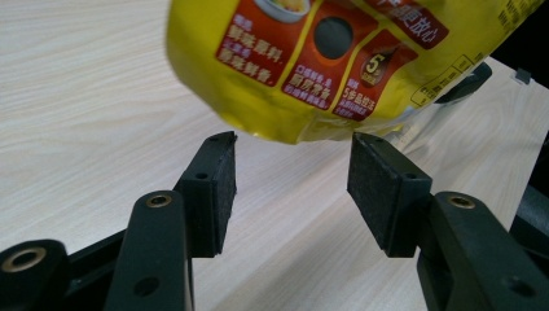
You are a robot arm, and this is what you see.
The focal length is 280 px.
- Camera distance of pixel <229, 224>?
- 17.3 cm
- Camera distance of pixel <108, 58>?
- 24.3 cm
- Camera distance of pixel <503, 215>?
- 23.4 cm
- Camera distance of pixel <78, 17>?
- 27.0 cm
